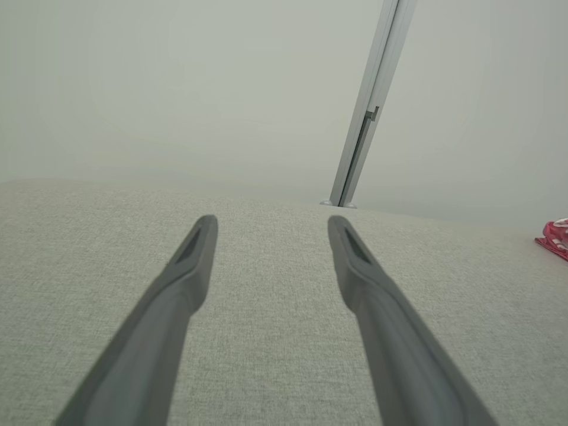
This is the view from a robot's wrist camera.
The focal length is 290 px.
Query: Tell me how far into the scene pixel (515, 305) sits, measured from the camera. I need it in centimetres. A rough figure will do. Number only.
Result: 32
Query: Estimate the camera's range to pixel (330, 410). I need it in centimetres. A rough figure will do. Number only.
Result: 20
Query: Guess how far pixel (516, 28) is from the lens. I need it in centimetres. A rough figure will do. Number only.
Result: 62
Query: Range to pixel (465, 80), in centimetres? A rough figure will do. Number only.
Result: 67
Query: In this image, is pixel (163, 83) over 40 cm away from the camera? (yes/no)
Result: yes
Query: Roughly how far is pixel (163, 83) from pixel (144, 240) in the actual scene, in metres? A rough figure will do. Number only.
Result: 0.48
